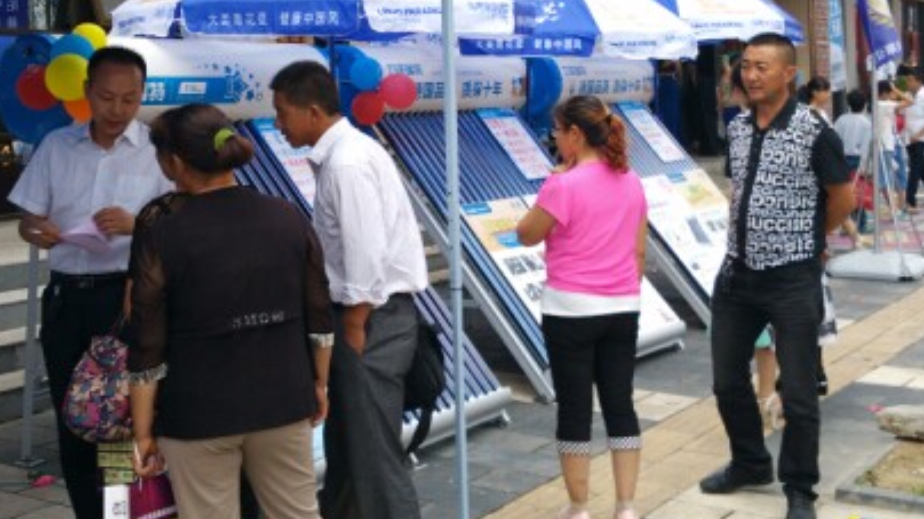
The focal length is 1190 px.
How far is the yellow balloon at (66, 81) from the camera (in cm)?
472.7
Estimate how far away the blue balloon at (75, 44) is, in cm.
482.4
